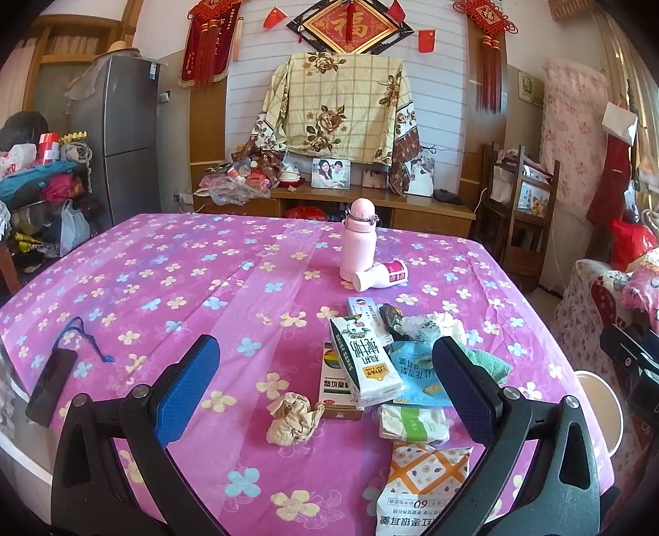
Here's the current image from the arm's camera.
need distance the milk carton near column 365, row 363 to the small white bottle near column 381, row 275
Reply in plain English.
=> It's about 254 mm.
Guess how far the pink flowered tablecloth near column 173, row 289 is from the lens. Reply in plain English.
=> Roughly 456 mm from the viewpoint.
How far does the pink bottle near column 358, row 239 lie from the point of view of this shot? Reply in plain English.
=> The pink bottle near column 358, row 239 sits about 477 mm away.
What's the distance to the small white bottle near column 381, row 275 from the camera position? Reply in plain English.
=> 484 mm or so.
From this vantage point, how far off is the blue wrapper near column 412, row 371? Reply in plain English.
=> It's about 299 mm away.
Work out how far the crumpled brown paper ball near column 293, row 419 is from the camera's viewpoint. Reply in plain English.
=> It's roughly 216 mm from the lens.
